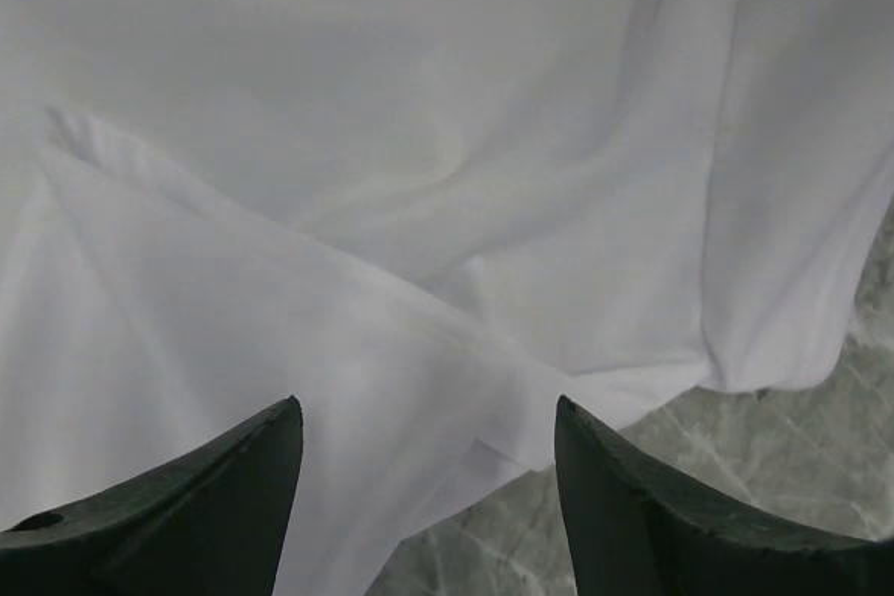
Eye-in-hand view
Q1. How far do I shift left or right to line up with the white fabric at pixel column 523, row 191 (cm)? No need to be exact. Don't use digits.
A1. three centimetres right

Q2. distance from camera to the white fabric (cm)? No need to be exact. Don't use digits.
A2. eighteen centimetres

